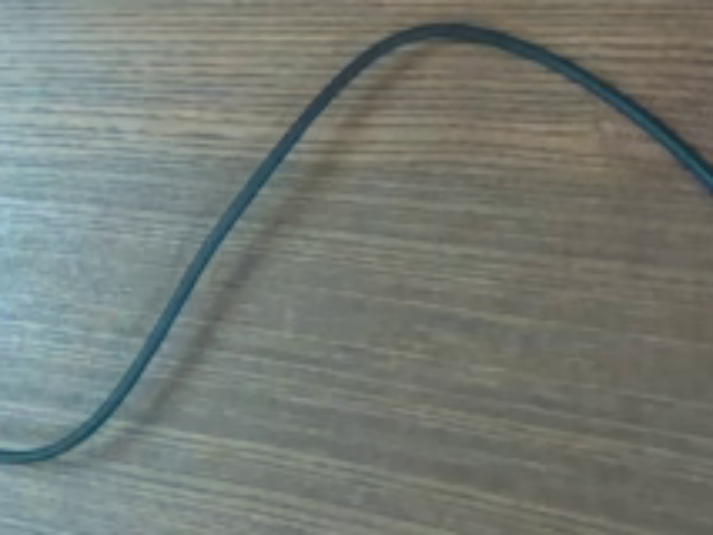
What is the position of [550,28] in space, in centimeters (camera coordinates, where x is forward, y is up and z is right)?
(31.5, 6.5, 5.1)

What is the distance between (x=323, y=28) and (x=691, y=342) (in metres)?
0.131

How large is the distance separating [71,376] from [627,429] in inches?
6.13

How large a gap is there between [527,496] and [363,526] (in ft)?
0.143

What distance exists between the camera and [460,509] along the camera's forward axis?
0.303 m

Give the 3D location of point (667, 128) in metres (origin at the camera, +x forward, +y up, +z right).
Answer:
(0.306, 0.036, 0.078)

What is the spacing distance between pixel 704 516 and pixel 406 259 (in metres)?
0.097

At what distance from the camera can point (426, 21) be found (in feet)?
1.051

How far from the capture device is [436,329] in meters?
0.310

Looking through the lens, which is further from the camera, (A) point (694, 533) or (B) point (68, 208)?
(B) point (68, 208)

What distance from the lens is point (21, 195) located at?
0.335 metres

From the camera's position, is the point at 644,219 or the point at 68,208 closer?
the point at 644,219

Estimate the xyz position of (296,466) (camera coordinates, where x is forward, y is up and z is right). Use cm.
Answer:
(31.1, -5.6, -1.8)

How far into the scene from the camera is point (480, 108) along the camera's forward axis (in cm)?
31.5

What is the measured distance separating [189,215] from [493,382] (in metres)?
0.099

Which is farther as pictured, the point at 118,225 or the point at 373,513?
the point at 118,225

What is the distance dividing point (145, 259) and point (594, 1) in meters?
0.144

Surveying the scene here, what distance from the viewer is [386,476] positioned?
1.007 ft

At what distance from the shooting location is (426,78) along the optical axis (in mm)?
318

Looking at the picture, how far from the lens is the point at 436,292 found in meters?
0.311

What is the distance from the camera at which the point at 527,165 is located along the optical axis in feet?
1.021
